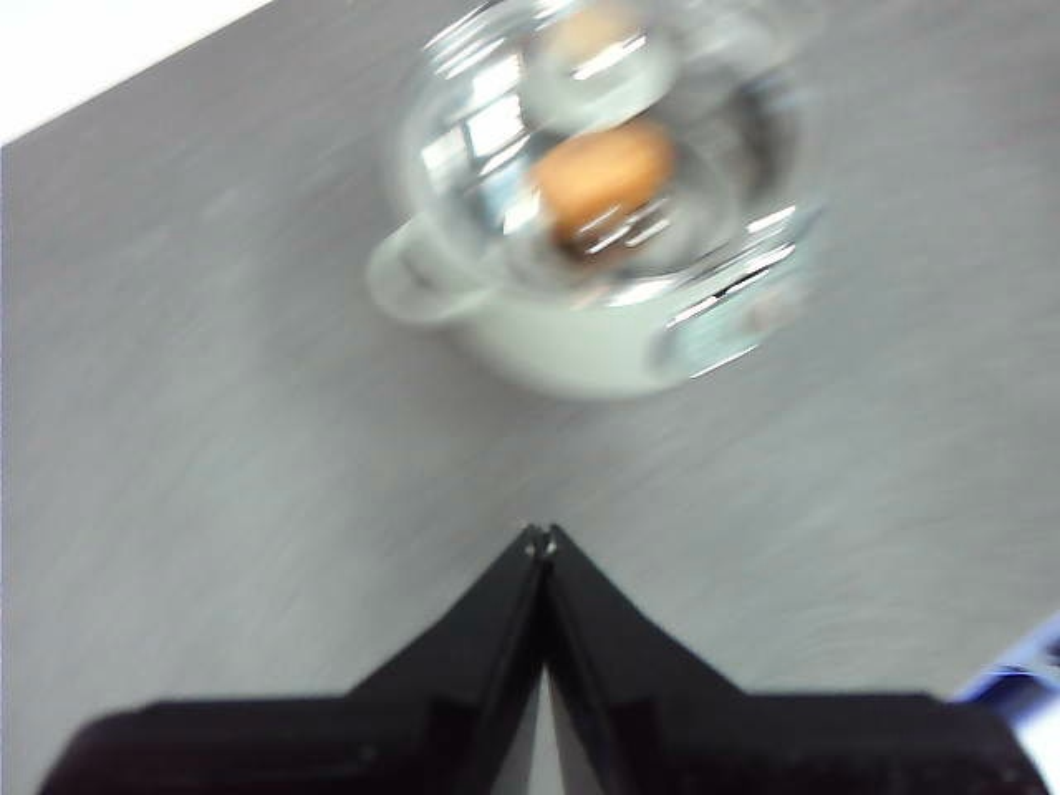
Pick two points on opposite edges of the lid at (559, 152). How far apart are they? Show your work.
Actual size ≈ 22.8 cm
Edge pixels: (393, 152), (799, 152)
Size in the image = 799 − 393 = 406 px
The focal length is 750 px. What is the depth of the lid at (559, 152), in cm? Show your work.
Depth = focal length × actual size ÷ size in the image = 750 × 22.8 ÷ 406 = 42.1 cm
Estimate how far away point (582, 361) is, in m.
0.430
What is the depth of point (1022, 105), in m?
0.565
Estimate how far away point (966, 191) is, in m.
0.540
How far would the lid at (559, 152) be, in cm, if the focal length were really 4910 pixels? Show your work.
Depth = focal length × actual size ÷ size in the image = 4910 × 22.8 ÷ 406 = 275.7 cm
